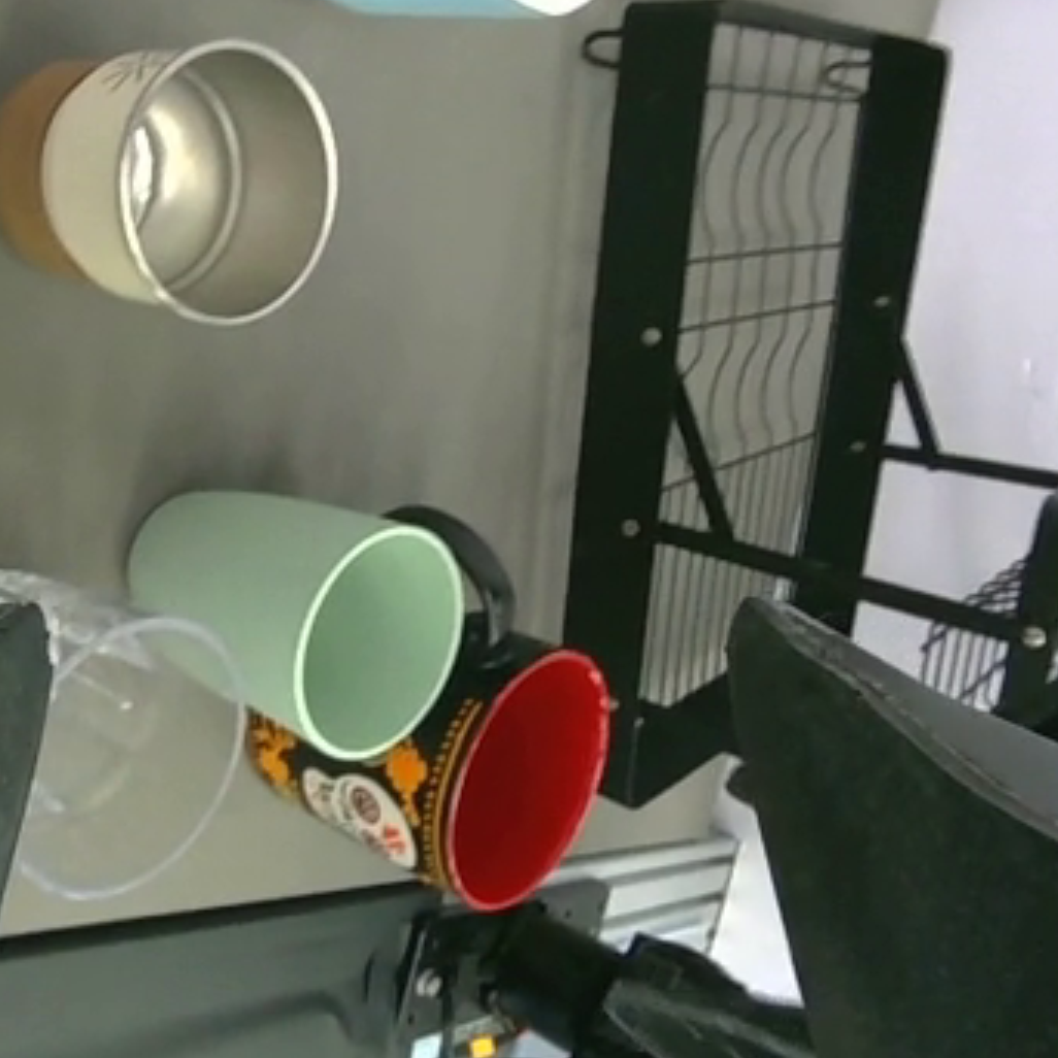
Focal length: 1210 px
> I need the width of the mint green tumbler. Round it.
3 inches
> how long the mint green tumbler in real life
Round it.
5 inches
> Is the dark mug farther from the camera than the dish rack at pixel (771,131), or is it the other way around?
the dish rack
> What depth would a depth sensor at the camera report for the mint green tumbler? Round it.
14 inches
